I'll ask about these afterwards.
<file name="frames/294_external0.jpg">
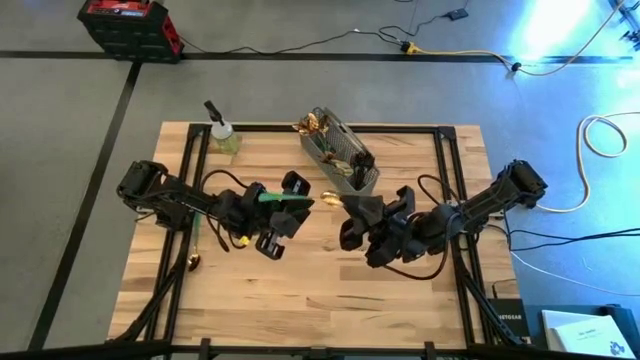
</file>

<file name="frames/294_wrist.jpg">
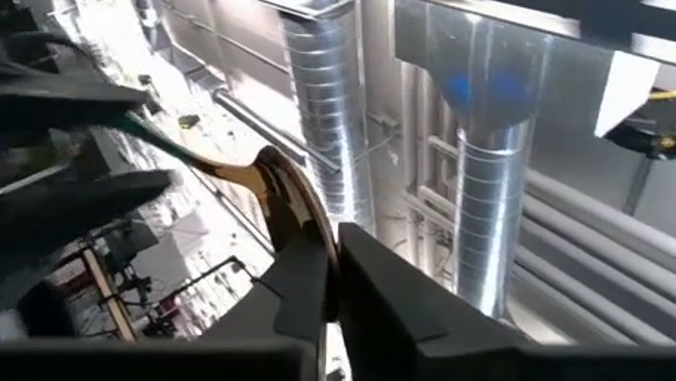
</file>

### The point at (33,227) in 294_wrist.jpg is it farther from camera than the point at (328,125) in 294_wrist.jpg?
no

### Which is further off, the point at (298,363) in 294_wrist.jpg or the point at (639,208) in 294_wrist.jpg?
the point at (639,208) in 294_wrist.jpg

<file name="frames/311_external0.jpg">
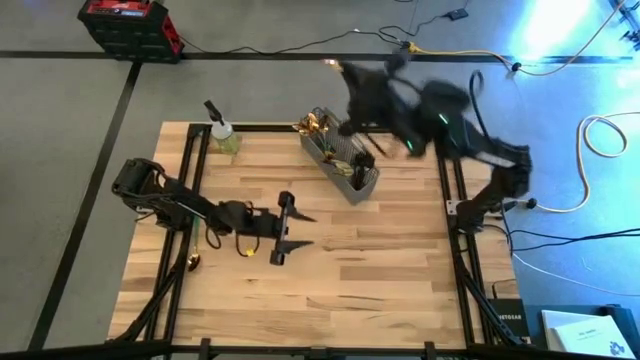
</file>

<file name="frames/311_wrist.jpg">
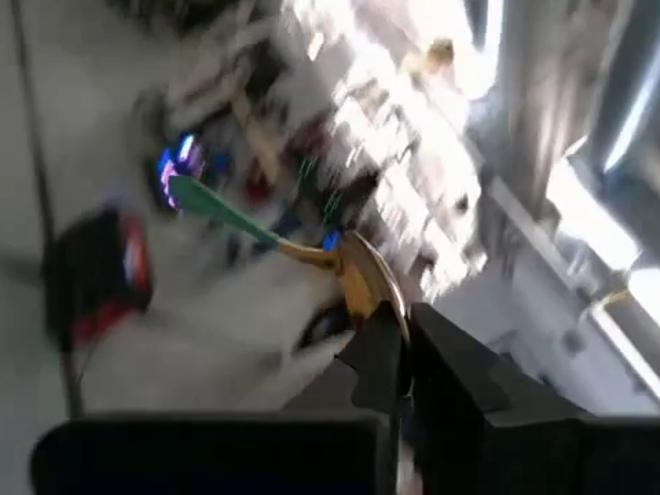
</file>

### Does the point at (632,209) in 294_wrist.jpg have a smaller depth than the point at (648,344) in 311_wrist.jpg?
yes

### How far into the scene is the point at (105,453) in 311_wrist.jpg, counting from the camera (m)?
approximately 0.04 metres

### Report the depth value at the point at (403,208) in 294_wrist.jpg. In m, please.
approximately 3.51 metres

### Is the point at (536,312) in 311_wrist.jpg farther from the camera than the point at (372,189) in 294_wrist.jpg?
yes

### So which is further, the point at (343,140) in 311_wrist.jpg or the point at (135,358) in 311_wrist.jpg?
the point at (343,140) in 311_wrist.jpg

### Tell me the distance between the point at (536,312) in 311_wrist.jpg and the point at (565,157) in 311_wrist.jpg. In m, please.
approximately 2.29 metres

